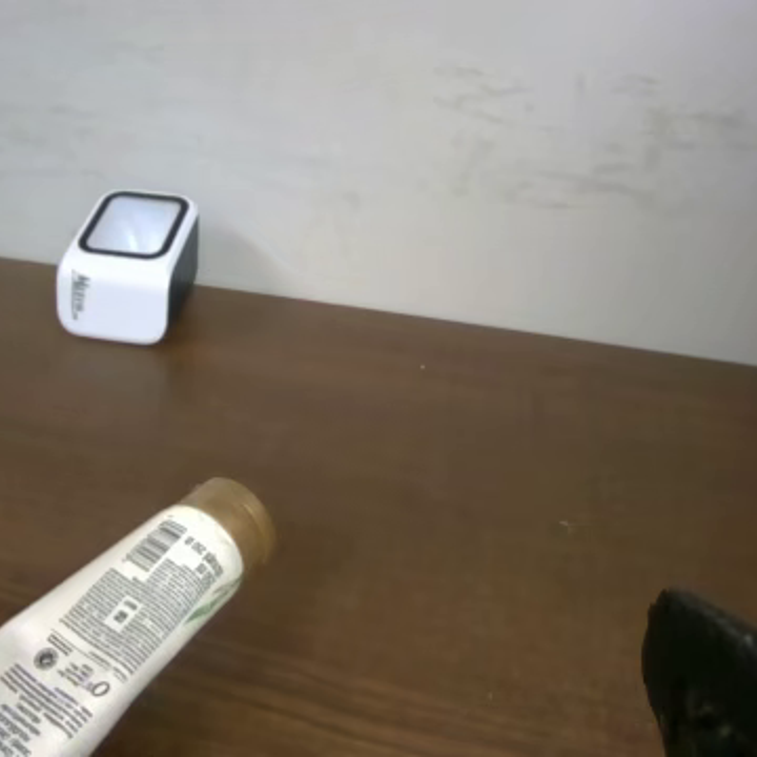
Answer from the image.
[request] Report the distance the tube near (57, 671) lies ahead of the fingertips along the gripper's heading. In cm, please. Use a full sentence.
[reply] Counting only the direction the gripper points, the tube near (57, 671) is ahead of the jaw tips by 10.2 centimetres.
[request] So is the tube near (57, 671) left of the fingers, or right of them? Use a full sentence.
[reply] To line up with the tube near (57, 671), the gripper must shift left.
